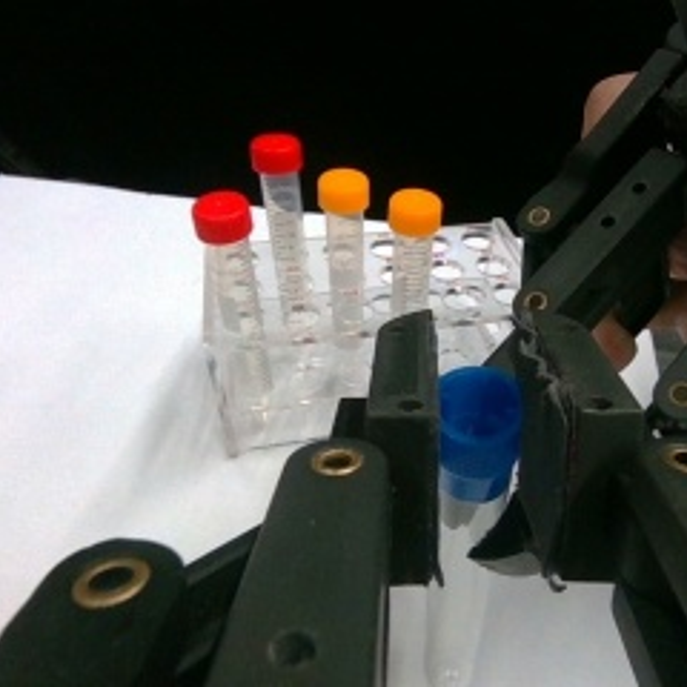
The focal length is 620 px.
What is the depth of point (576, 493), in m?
0.077
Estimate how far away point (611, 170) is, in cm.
14.3
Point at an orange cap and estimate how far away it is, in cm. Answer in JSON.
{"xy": [416, 207], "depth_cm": 24.6}
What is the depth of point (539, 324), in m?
0.098
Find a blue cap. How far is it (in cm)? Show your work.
Position in the image: (479, 390)
Opposite edges: (479, 367), (479, 502)
Size in pixels = 502 − 367 = 135 px
Actual size ≈ 2.1 cm
Depth = focal length × actual size ÷ size in pixels = 620 × 2.1 ÷ 135 = 9.6 cm
